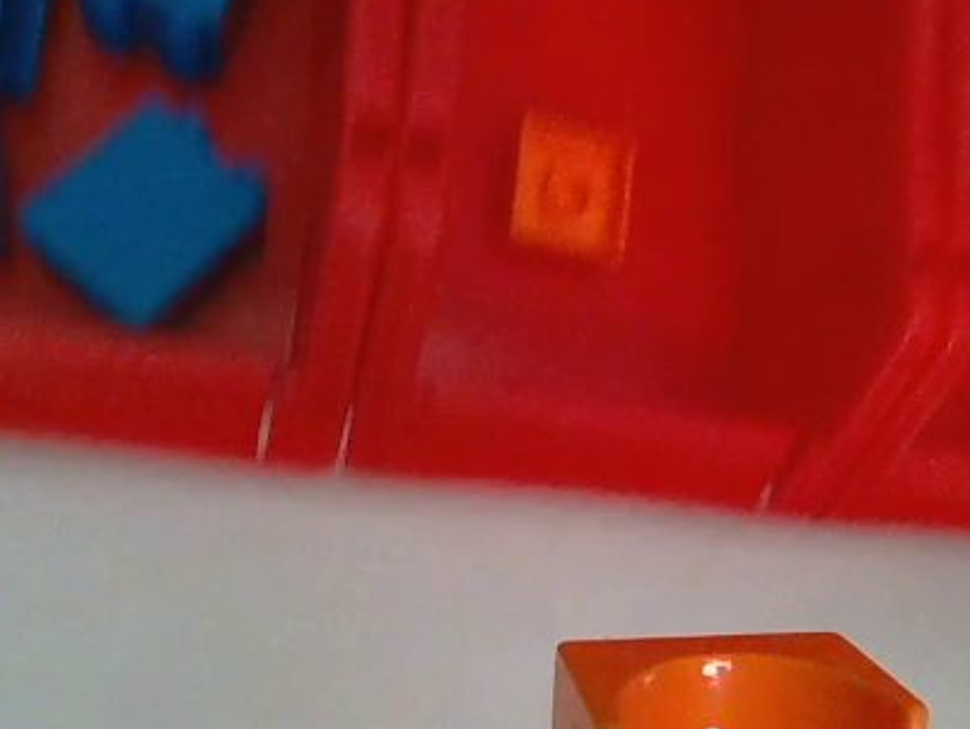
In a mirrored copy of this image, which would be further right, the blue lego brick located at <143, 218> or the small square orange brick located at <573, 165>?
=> The blue lego brick.
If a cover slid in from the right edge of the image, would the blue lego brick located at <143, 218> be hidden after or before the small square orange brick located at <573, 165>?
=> After.
